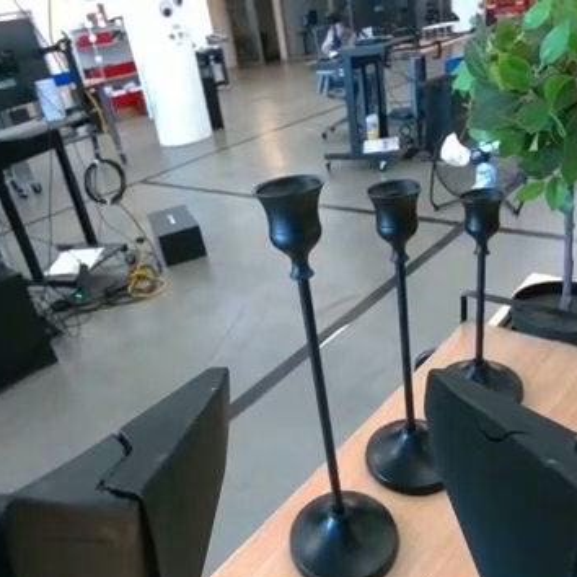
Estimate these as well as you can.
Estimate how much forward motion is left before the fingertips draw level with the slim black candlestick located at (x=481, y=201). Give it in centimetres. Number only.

27.1

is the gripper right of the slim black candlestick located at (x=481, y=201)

No.

